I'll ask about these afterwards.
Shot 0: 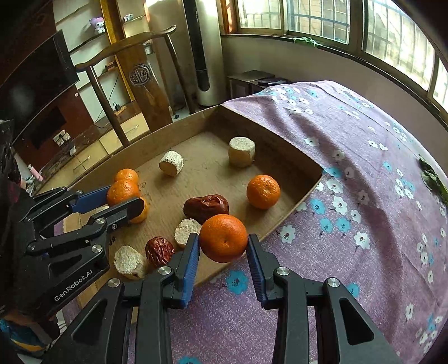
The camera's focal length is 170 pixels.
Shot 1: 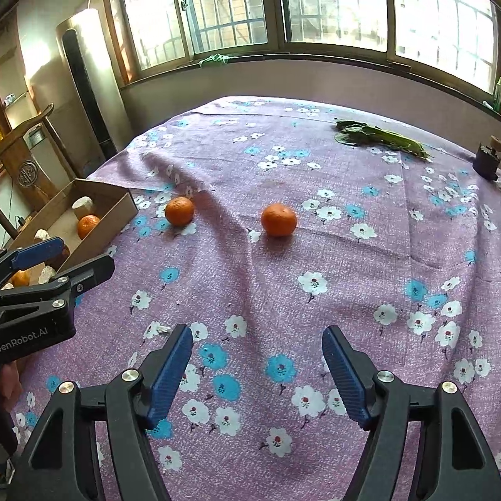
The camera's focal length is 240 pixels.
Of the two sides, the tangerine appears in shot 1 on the left.
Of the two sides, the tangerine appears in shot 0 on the left.
